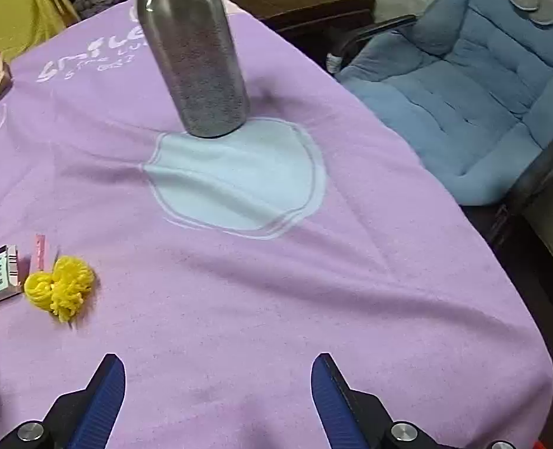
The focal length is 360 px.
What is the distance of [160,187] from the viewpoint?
308 millimetres

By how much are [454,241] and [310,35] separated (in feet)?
3.963

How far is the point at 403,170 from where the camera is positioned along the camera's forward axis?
27.9cm

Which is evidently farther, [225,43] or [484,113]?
[484,113]

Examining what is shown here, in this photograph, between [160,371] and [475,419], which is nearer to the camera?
[475,419]

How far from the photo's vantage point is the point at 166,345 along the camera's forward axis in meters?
0.226

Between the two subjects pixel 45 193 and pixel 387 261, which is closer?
pixel 387 261

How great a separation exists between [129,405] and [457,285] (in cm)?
23.4

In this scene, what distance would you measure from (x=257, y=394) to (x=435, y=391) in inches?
4.32

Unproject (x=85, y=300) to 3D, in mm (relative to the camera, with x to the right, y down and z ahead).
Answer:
(-150, 58, 252)

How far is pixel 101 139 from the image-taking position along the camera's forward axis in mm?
362

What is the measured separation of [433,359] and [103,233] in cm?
27.4

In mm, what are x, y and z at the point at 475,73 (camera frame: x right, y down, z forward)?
(515, -393, 765)

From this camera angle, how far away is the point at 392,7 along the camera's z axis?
1.115 metres

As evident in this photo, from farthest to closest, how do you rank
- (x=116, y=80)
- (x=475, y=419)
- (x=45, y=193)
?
(x=116, y=80)
(x=45, y=193)
(x=475, y=419)

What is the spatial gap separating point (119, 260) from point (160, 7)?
20.9 cm

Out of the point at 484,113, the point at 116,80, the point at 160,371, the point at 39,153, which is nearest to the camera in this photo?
the point at 160,371

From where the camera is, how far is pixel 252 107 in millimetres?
354

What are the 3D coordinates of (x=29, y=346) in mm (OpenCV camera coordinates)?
(-200, 96, 233)

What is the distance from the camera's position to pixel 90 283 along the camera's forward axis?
0.847ft

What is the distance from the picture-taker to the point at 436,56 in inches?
33.00

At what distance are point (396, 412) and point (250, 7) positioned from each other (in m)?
1.361

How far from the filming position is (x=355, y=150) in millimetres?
297
